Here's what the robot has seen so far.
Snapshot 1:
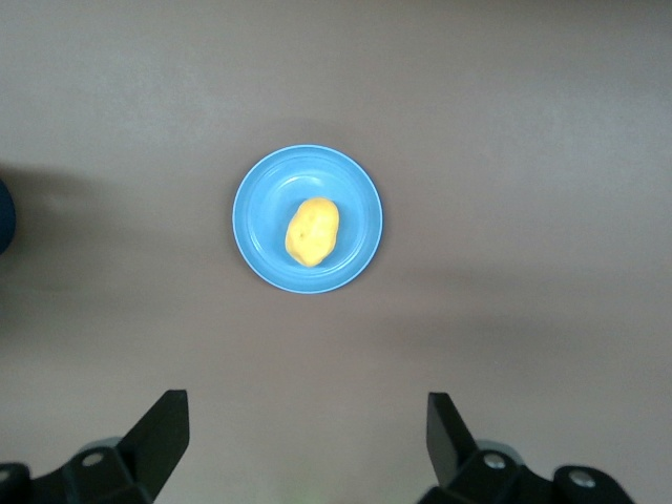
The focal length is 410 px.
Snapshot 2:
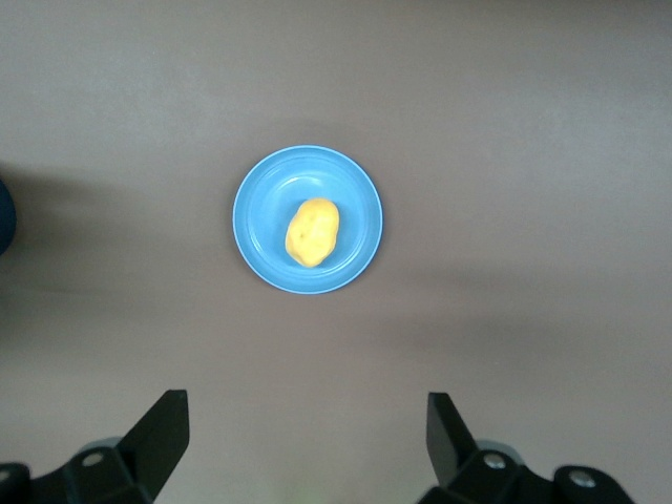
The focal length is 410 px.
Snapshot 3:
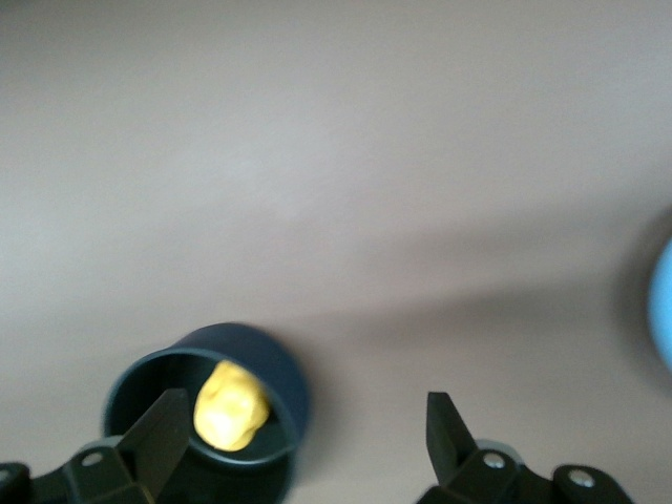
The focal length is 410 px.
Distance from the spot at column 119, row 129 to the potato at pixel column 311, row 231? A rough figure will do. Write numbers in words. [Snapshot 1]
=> Eleven inches
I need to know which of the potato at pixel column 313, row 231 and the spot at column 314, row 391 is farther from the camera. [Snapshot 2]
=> The spot at column 314, row 391
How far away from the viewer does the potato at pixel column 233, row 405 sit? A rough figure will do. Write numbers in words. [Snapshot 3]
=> Fourteen inches
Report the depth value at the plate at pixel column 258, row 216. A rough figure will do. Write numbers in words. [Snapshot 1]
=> Twenty-two inches
